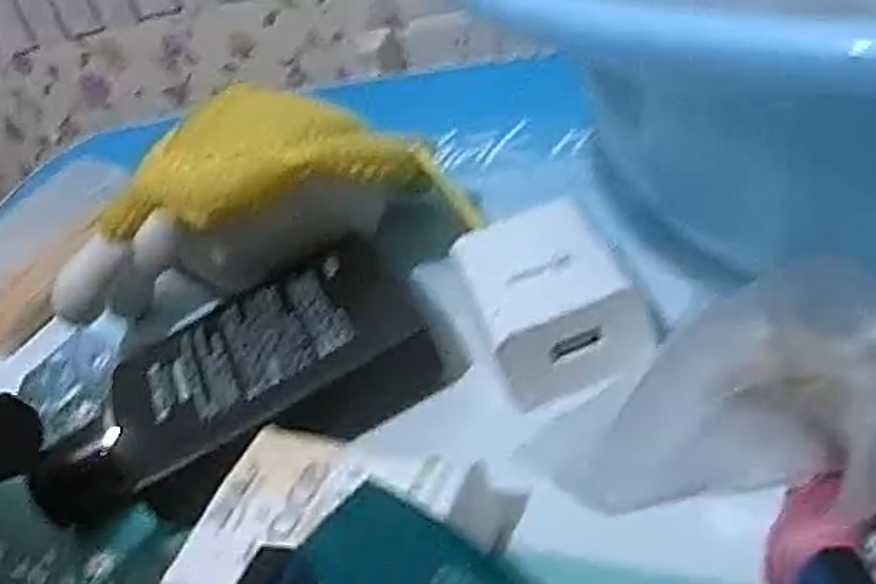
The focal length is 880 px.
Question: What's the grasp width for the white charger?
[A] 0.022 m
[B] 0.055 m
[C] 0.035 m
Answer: C

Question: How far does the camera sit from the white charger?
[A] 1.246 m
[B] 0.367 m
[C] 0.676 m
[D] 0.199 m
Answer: D

